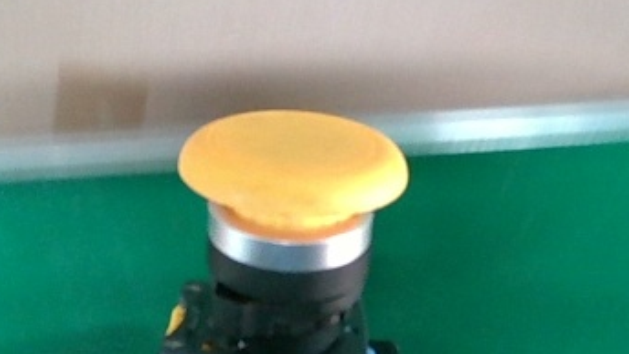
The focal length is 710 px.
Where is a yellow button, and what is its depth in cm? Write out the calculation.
Position in the image: (295, 174)
Edge pixels: (180, 174), (406, 174)
Apparent size = 406 - 180 = 226 px
Real size: about 4.0 cm
Depth = focal length * real size / apparent size = 710 * 4.0 / 226 = 12.6 cm
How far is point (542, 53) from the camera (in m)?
0.226
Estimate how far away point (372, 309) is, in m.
0.210
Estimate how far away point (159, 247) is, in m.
0.200
